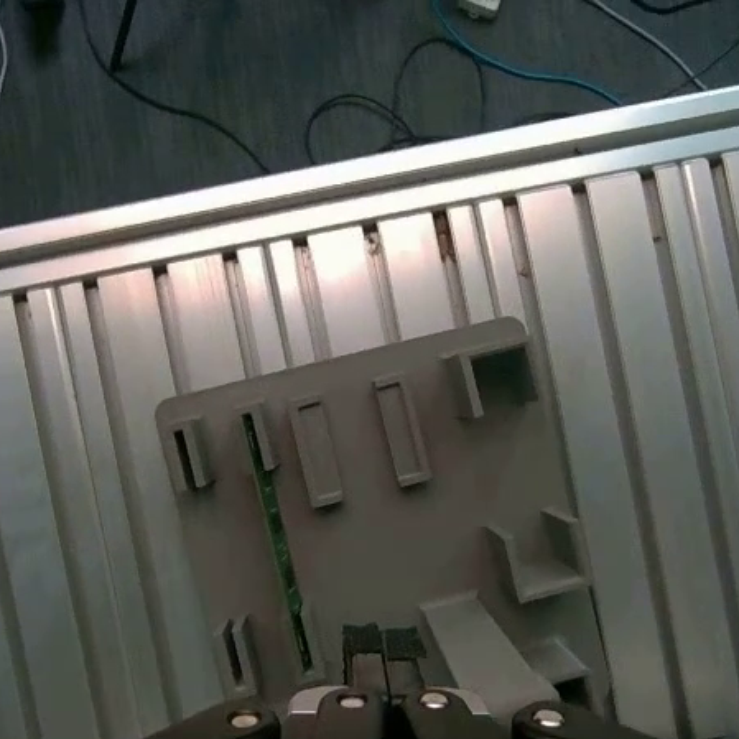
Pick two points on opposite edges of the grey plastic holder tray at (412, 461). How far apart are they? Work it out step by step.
True size ≈ 20.5 cm
Opposite edges: (203, 596), (570, 508)
Apparent size = √((570 − 203)² + (596 − 508)²) = 377 px
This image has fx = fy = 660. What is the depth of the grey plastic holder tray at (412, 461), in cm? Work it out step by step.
Distance from the camera = focal length × true size ÷ apparent size = 660 × 20.5 ÷ 377 = 35.9 cm
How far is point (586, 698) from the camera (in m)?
0.32
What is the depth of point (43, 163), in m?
1.20
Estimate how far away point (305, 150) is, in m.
1.20
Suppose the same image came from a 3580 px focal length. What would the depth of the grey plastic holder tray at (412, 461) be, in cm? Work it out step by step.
Distance from the camera = focal length × true size ÷ apparent size = 3580 × 20.5 ÷ 377 = 194.7 cm
